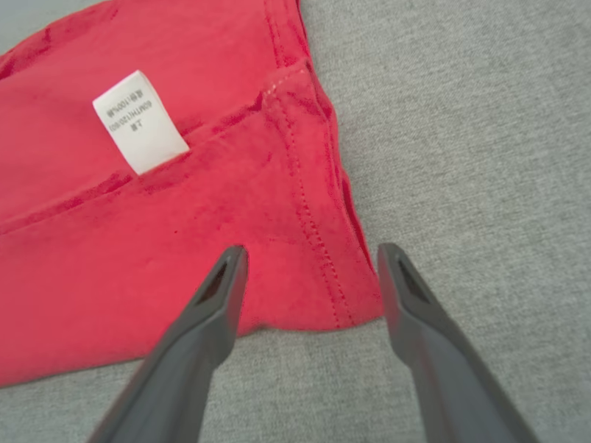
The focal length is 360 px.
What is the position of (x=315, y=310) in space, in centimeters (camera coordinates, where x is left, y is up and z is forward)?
(-0.7, -3.0, 12.2)

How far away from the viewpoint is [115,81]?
0.199 metres

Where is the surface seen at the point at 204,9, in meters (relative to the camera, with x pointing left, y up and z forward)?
(0.052, 0.121, 0.207)

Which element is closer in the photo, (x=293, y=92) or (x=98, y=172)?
(x=293, y=92)

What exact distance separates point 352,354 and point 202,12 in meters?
0.198

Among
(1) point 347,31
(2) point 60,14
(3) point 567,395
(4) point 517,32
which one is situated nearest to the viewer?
(3) point 567,395

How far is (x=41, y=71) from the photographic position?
23.0 centimetres

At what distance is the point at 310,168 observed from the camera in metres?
0.124

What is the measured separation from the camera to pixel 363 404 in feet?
0.366

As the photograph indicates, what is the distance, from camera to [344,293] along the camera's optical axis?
0.394 ft

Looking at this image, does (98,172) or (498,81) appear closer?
(498,81)

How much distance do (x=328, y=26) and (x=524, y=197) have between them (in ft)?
0.384

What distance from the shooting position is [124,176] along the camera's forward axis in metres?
0.162

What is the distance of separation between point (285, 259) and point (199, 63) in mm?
117

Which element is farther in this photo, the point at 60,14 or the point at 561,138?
the point at 60,14

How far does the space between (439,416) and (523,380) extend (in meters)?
0.053

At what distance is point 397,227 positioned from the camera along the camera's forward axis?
126mm

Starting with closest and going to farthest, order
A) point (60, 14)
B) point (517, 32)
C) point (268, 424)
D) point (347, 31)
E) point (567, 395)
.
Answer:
point (567, 395)
point (268, 424)
point (517, 32)
point (347, 31)
point (60, 14)

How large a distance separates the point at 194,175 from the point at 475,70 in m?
0.118

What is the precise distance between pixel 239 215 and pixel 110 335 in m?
0.070

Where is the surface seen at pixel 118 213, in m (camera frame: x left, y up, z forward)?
(0.077, 0.004, 0.158)

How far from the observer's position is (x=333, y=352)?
120mm

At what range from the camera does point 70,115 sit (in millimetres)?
202
